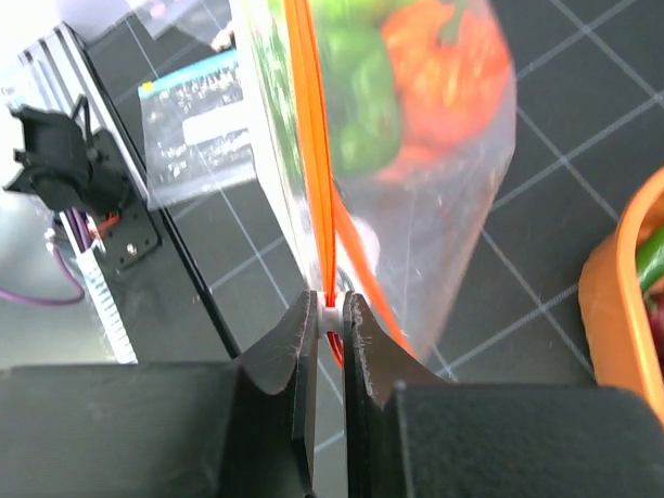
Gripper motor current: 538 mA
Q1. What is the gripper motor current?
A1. The gripper motor current is 538 mA.

Q2. Quick one: depth of the point at (74, 178)? Report lengths in inches.
A2. about 17.5 in

Q3. Is the small white slider at (332, 316) more in the foreground than the point at (66, 167)? (yes/no)
A3. yes

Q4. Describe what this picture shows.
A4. A dark gripper pinches the zip slider of a clear bag with an orange seal and green and orange-red peppers inside, above a dark tiled surface with another clear bag and an orange container nearby.

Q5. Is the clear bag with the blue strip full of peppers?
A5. No, it looks empty.

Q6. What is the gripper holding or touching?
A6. A small white zip slider on a clear bag.

Q7. Of the point at (40, 123) and the point at (286, 469), which has the smaller depth?
A7. the point at (286, 469)

Q8. Give me the depth of the point at (43, 156). Report lengths in inches.
A8. about 16.2 in

